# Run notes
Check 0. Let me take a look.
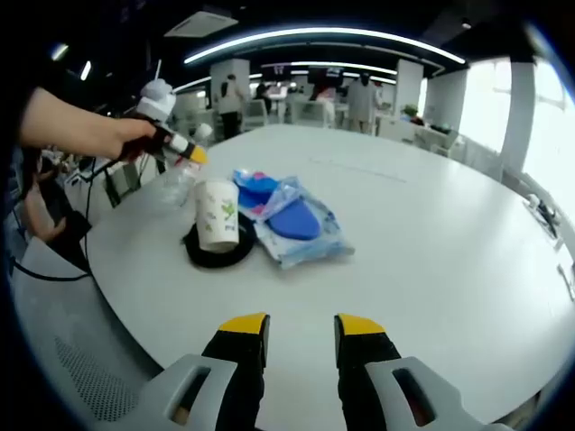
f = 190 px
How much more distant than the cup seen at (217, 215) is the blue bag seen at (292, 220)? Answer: It's 2.9in farther away.
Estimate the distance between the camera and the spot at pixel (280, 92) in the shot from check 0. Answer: That's 119.1in.
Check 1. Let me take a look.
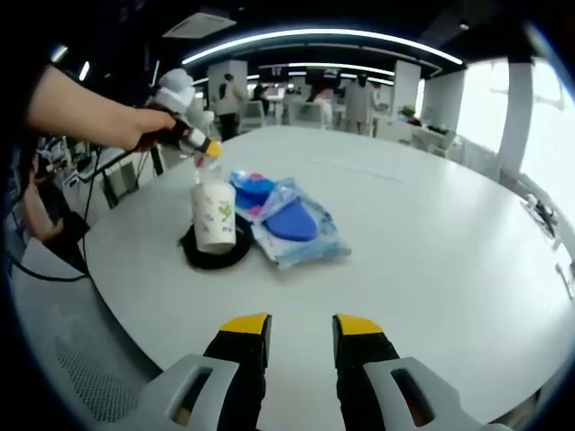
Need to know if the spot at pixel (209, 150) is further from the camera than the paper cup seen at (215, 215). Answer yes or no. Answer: Yes.
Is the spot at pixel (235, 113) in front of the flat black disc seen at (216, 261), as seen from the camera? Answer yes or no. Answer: No.
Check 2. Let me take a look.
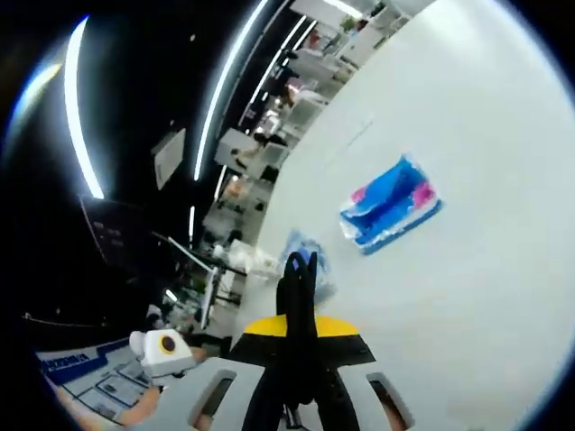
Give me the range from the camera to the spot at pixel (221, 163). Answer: I'd estimate 186.5in.
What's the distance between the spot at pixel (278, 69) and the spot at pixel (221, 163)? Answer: Around 114.9in.
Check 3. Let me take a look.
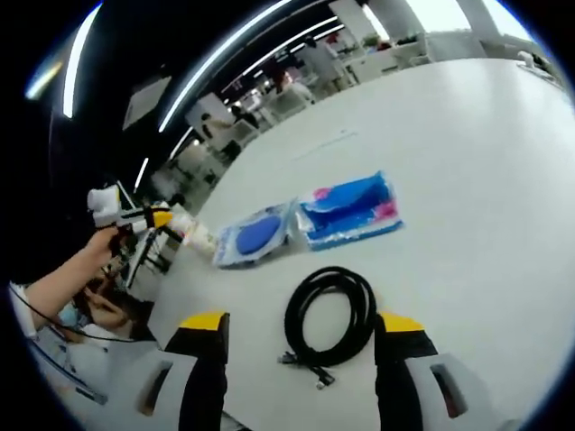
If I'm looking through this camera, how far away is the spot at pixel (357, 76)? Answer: It's 86.3in away.
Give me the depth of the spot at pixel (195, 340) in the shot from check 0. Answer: The camera is 6.1in from the spot at pixel (195, 340) in the shot from check 0.
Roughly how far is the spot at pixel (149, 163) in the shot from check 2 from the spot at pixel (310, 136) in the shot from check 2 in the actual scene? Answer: Around 114.8in.
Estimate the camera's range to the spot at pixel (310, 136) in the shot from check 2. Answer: Depth: 35.2in.
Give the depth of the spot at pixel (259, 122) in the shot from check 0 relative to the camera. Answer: Roughly 107.6in.
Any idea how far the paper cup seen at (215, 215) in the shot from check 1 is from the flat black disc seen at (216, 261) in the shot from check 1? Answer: The distance is about 2.4in.
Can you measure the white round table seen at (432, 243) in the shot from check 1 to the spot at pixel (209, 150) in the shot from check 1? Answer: It comes to 17.2in.
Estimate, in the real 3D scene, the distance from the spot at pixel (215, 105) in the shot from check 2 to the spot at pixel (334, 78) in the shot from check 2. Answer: Looks like 109.4in.
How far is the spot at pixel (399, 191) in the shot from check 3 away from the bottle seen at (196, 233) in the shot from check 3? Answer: I'd say 16.2in.
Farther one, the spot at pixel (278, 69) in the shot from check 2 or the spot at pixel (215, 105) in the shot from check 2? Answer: The spot at pixel (215, 105) in the shot from check 2 is the farther one.
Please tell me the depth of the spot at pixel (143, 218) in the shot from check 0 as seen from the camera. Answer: Its depth is about 13.2in.
